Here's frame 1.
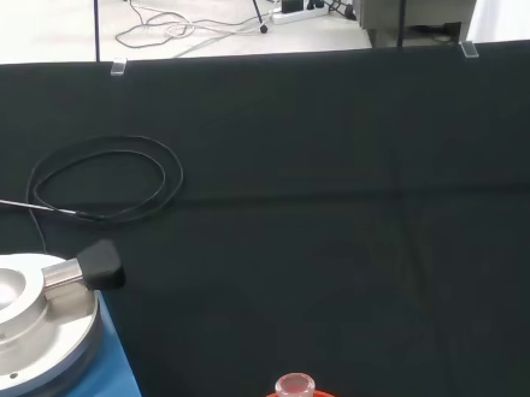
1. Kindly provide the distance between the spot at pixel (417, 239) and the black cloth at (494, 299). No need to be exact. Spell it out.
One hundred two millimetres
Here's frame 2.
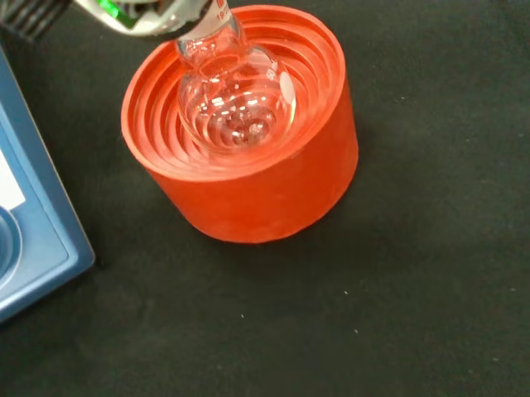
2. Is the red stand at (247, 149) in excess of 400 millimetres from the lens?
No
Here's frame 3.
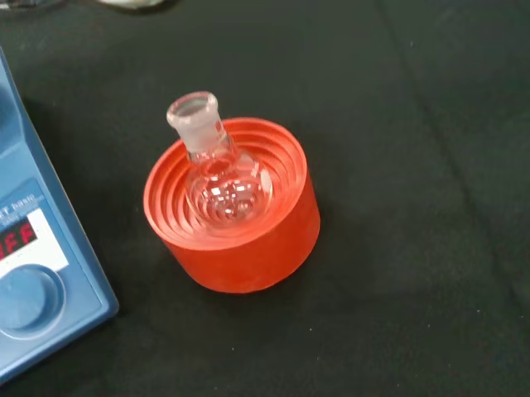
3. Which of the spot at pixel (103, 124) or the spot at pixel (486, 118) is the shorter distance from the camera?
The spot at pixel (486, 118)
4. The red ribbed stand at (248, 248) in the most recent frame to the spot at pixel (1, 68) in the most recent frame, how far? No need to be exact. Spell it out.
Two hundred forty-eight millimetres
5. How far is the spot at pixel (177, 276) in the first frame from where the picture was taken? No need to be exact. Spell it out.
Seven hundred nine millimetres
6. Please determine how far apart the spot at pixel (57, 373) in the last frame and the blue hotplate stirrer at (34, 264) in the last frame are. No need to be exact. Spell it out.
Sixty-four millimetres
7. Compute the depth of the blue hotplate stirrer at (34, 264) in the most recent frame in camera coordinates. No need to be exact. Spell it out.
Two hundred eighty-three millimetres
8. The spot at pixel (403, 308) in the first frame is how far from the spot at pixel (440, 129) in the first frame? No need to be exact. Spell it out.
Three hundred ten millimetres
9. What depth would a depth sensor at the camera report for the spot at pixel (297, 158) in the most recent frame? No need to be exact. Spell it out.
Two hundred eighty-two millimetres
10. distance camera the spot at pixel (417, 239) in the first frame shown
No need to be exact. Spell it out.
Seven hundred forty millimetres
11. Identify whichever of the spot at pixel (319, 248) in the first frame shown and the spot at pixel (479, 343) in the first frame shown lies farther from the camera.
The spot at pixel (319, 248) in the first frame shown
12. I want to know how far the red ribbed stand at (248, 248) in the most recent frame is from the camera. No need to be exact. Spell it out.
Two hundred fifty-eight millimetres
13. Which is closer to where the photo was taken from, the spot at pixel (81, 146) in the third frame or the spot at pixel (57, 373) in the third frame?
The spot at pixel (57, 373) in the third frame
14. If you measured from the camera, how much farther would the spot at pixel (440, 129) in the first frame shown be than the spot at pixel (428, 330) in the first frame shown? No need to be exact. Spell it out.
Two hundred fifty-four millimetres
